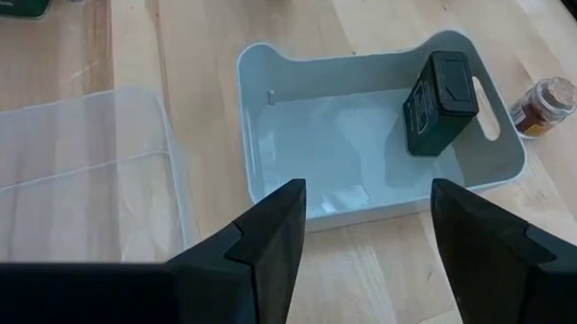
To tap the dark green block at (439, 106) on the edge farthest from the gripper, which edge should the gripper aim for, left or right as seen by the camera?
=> Right
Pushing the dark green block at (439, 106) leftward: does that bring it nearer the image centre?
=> Yes
